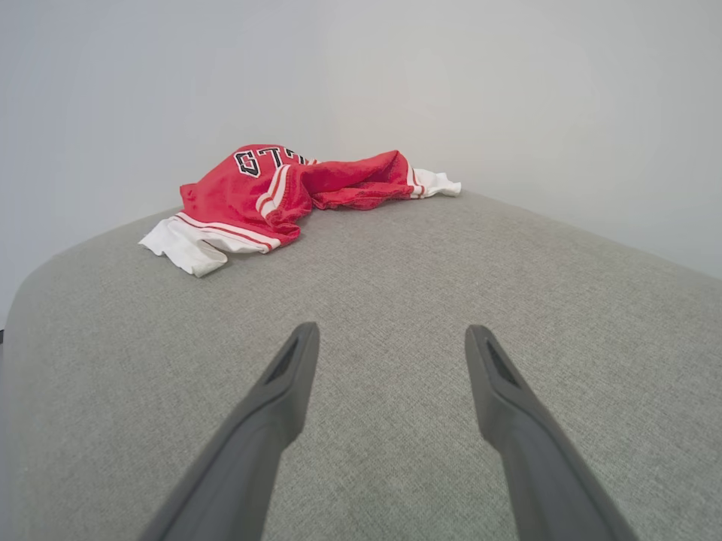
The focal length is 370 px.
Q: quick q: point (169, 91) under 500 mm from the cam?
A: no
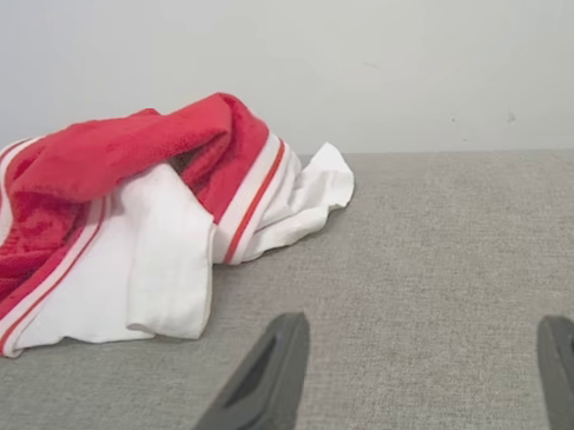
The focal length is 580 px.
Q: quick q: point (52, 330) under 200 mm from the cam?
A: no
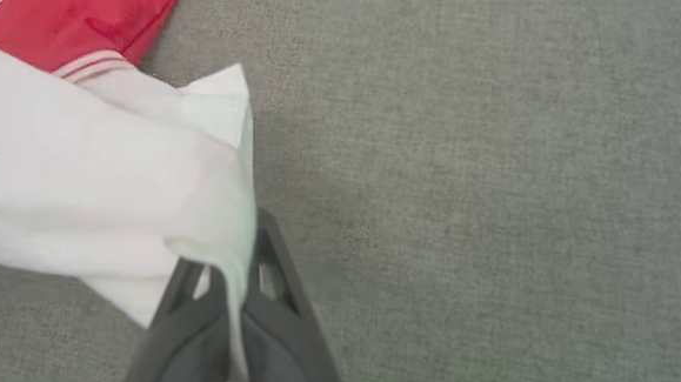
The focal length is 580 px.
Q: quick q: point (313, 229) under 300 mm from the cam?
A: yes
